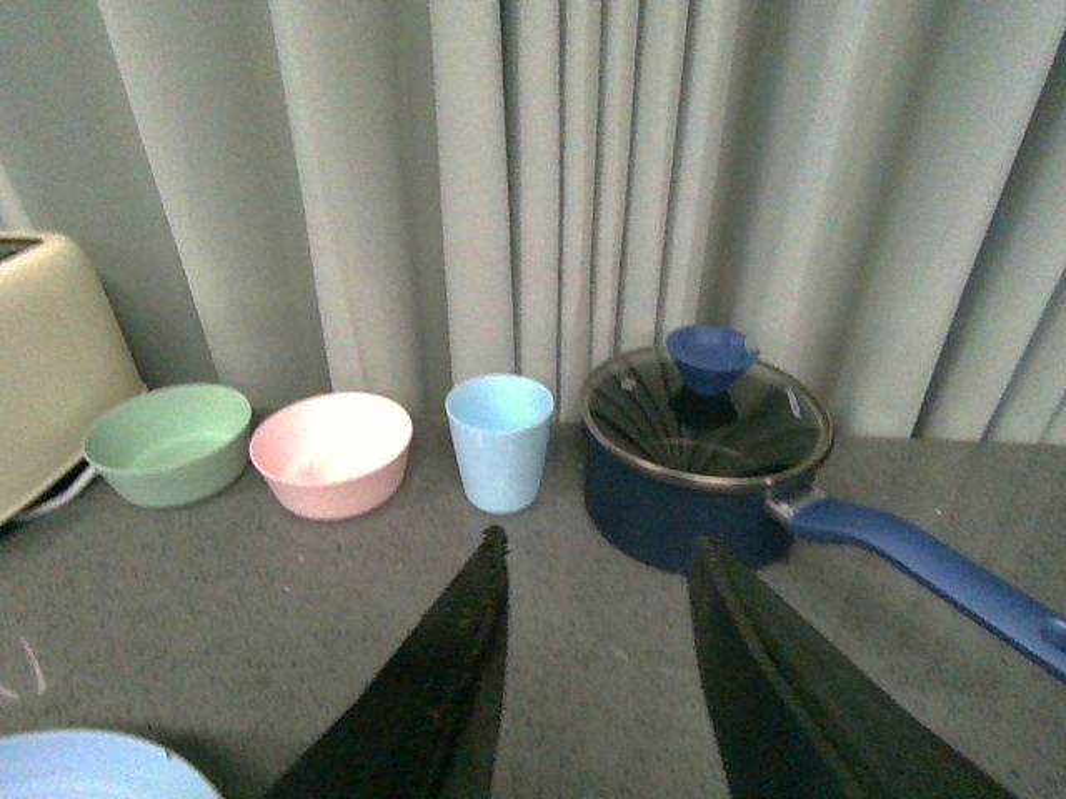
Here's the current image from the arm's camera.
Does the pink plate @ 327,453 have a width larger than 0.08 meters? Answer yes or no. Yes.
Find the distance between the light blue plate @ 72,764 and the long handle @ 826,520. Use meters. 0.386 meters
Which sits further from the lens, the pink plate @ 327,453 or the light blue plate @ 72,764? The pink plate is deeper.
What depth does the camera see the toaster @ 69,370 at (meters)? About 0.493 meters from the camera.
